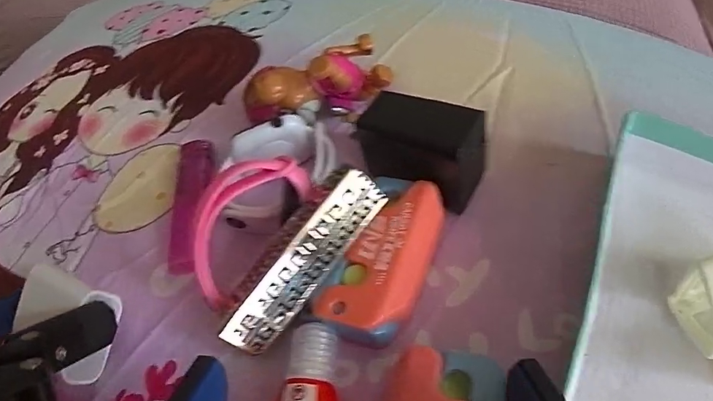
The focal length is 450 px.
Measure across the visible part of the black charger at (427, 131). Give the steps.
Real span ≈ 3.7 cm
Edges: (404, 179), (442, 102)
Span in the image = √((442 − 404)² + (179 − 102)²) = 86 px
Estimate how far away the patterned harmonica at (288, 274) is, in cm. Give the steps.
Real span ≈ 8.0 cm
Edges: (232, 345), (368, 175)
Span in the image = √((368 − 232)² + (345 − 175)²) = 218 px
Distance = focal length × real span ÷ span in the image = 450 × 8.0 ÷ 218 = 16.5 cm
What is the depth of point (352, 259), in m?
0.171
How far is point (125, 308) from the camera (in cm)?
18.8
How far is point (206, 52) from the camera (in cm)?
29.8
